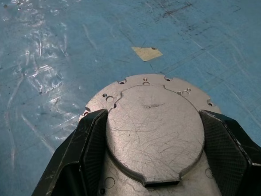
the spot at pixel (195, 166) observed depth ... 3.3 in.
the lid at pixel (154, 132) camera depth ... 3.6 in.
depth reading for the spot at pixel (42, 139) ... 5.6 in.
